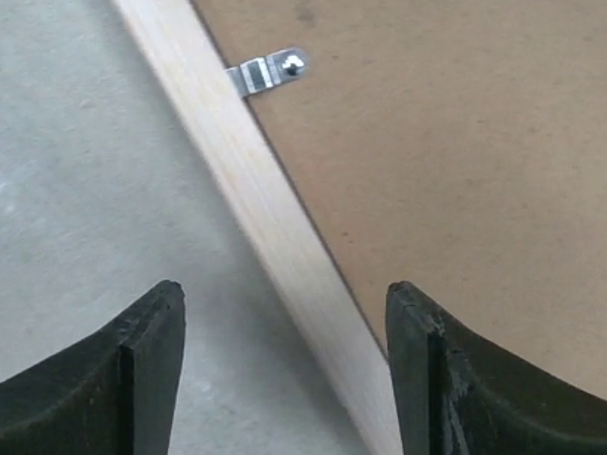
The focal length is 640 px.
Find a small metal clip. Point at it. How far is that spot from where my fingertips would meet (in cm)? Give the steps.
Where the fingertips would meet: at (285, 294), depth ≈ 15.0 cm
Small metal clip: at (273, 69), depth ≈ 15.8 cm
Forward = object depth - fingertip depth = 15.8 - 15.0 = 0.8 cm
Right of the fingertips ≈ -0.3 cm
Down from the fingertips ≈ -5.4 cm
Total distance = √(forward² + right² + down²) = √(0.8² + (-0.3)² + (-5.4)²) = 5.5 cm
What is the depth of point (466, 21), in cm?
15.7
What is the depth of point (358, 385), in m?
0.18
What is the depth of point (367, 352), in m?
0.17
